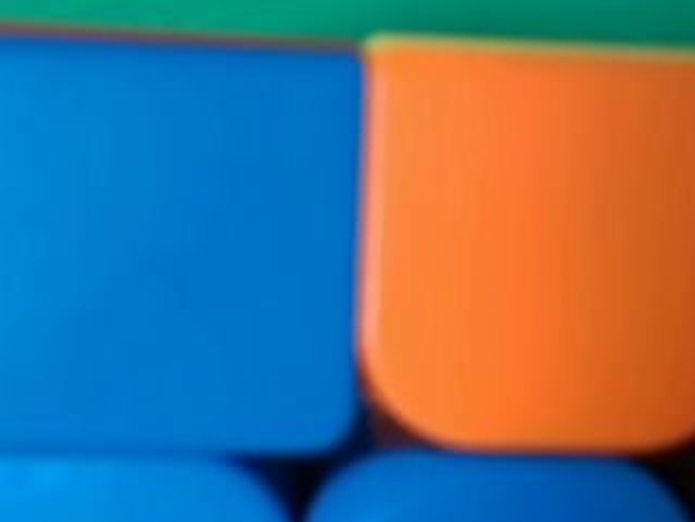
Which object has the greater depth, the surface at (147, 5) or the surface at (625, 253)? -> the surface at (147, 5)
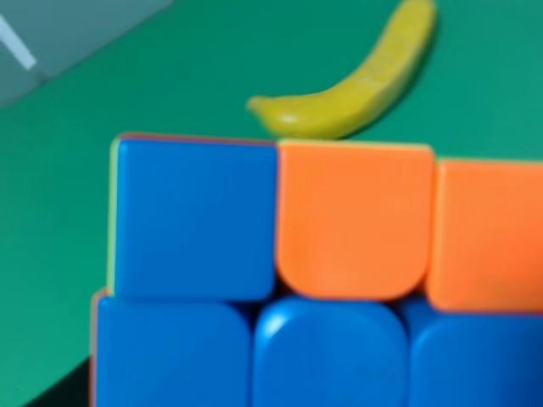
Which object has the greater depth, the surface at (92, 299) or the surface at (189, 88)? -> the surface at (189, 88)
